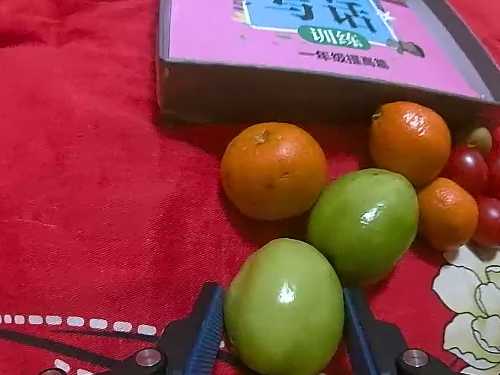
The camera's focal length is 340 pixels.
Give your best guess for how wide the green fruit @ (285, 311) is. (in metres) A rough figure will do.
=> 0.04 m
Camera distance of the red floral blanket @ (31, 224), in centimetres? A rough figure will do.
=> 11 cm
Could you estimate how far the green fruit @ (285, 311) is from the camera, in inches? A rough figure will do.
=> 4 in
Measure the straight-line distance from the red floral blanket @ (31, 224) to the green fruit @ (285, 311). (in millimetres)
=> 102 mm
